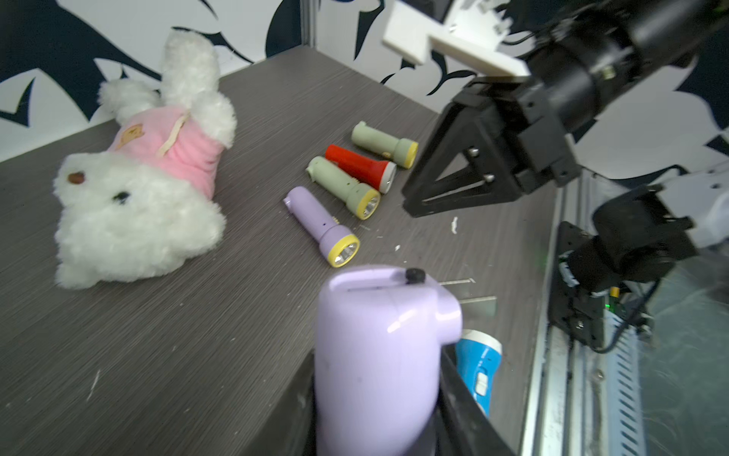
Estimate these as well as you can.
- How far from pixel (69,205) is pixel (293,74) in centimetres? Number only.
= 50.8
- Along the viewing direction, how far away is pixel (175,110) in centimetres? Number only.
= 30.9
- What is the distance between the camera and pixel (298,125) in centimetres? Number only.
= 49.7
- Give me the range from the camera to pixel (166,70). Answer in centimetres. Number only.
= 33.4
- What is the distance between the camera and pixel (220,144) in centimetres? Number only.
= 30.1
